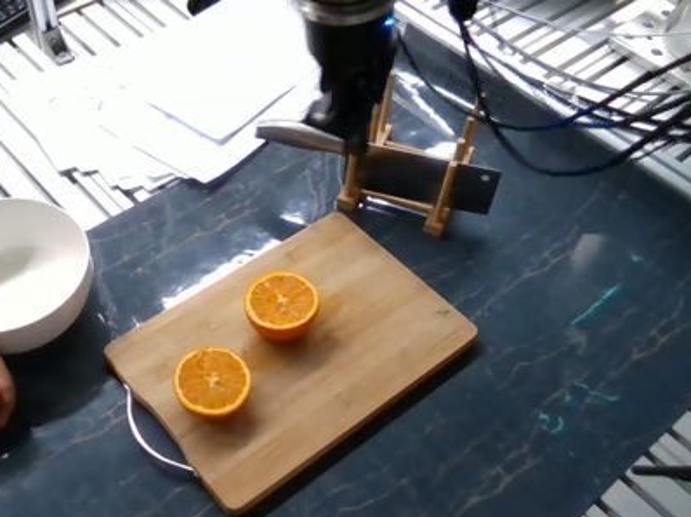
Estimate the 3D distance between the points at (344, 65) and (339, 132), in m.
0.07
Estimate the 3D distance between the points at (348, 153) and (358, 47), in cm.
13.9
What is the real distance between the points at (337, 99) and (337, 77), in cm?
2.6
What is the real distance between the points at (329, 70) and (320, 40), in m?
0.03
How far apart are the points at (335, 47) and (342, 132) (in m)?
0.09
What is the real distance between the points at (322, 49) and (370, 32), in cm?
4.2
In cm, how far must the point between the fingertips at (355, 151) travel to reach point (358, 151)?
1.4
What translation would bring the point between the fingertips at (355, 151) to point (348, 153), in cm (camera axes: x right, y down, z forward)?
-0.8, 0.4, -1.3
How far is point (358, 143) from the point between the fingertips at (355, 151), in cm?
2.3
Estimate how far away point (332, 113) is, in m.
0.69
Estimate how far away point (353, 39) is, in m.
0.63
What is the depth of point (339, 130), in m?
0.70
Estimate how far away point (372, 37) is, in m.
0.64
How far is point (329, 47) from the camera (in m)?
0.64
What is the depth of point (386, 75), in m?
0.73
